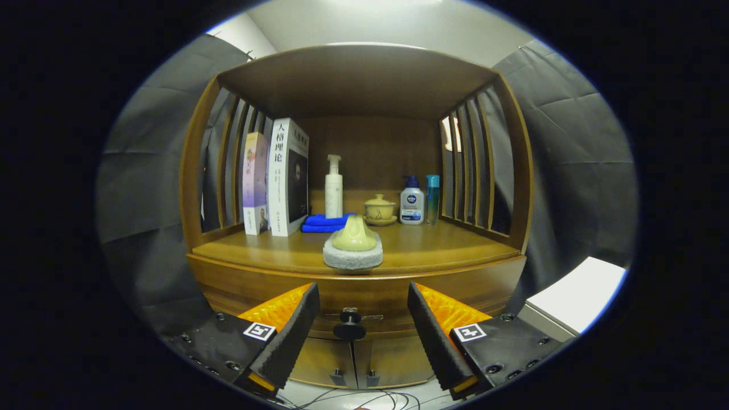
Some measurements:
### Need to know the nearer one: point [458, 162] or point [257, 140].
point [257, 140]

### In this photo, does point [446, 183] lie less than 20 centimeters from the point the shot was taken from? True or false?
False.

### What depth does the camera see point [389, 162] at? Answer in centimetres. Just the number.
54.1

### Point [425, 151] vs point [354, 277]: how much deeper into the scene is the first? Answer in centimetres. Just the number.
34.5

